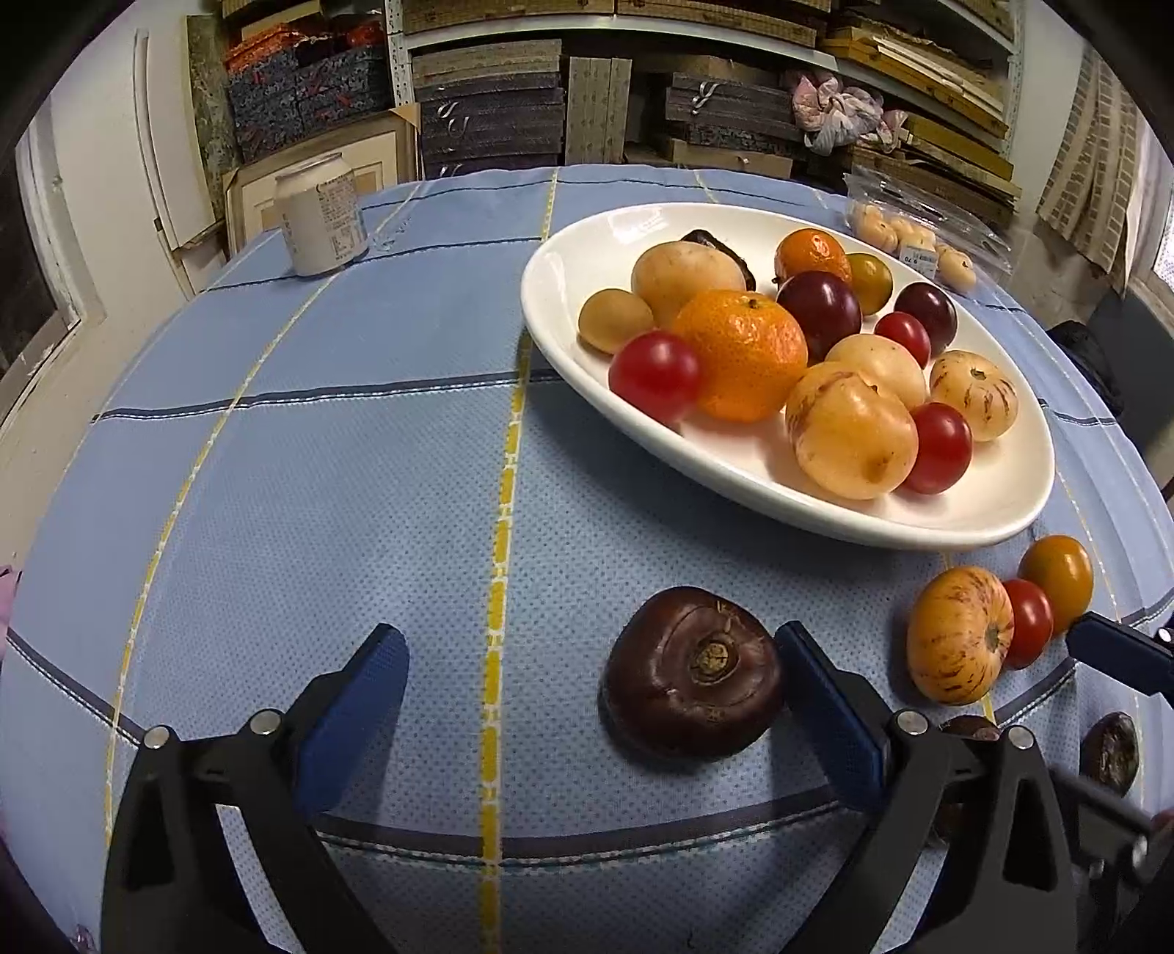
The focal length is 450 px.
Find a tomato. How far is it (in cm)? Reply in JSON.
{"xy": [654, 372], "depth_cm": 11.8}
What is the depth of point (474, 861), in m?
0.08
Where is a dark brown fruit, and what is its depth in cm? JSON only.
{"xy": [695, 674], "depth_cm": 9.0}
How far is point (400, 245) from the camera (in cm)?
28.6
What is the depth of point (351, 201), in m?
0.24
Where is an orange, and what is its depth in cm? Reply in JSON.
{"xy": [748, 343], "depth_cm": 12.3}
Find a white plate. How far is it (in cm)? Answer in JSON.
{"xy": [963, 518], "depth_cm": 12.0}
